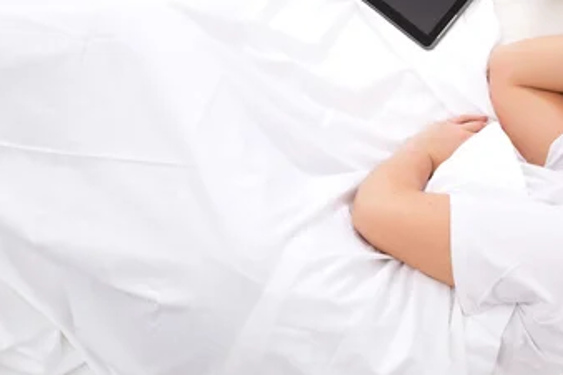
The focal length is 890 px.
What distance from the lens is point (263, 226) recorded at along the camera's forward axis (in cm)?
98

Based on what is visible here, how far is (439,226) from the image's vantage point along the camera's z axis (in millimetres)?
987

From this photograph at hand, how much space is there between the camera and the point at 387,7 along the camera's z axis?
46.2 inches

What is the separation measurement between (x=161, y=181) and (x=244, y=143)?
0.34 ft

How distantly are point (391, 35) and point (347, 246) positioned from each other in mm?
313

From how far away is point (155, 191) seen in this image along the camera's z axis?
99cm

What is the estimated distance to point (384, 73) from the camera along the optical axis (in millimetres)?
1137

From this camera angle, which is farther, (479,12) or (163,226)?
(479,12)

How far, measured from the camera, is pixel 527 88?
44.5 inches

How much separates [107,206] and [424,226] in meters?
0.35

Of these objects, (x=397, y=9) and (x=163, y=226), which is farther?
(x=397, y=9)

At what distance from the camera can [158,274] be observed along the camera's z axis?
98 cm

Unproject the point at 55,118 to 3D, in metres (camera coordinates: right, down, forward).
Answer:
(-0.25, -0.08, 1.00)

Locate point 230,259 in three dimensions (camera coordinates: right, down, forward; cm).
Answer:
(-5, 8, 97)

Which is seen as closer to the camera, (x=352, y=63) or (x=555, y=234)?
(x=555, y=234)

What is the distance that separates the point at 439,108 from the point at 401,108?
5cm

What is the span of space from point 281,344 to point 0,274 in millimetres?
336

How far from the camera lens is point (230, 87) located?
3.40ft

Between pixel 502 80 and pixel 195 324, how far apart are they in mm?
501

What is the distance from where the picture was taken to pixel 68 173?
1006 mm

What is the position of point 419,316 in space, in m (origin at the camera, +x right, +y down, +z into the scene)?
(0.15, 0.14, 1.00)
